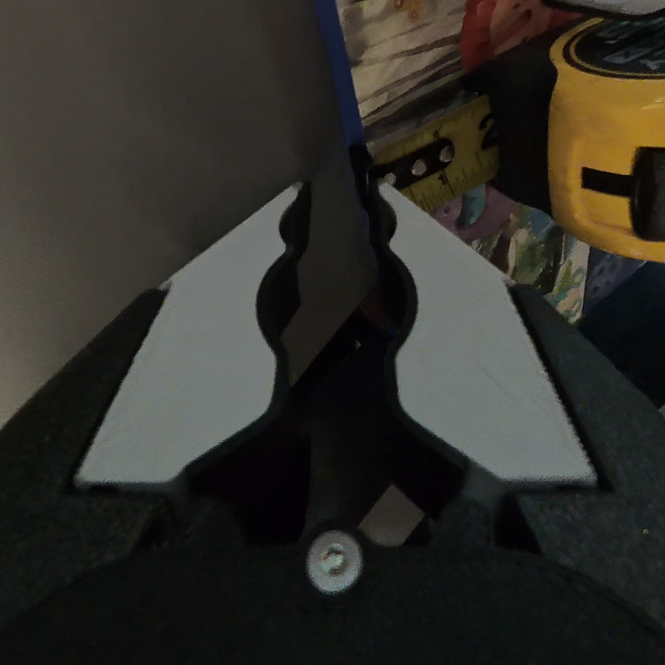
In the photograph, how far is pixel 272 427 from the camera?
7.4cm

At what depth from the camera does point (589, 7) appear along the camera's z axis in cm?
12.4

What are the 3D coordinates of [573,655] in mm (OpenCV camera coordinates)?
(22, 28, 52)

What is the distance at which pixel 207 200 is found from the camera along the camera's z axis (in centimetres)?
13.7

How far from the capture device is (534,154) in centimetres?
14.0

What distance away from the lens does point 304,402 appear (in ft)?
0.69

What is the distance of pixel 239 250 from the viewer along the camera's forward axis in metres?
0.10

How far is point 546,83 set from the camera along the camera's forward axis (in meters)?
0.12

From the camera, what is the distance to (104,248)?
13.0 cm

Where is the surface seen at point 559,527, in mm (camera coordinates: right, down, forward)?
(26, 21, 64)

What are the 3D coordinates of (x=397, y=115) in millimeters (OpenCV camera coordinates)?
(21, -71, 151)

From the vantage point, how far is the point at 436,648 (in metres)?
0.05
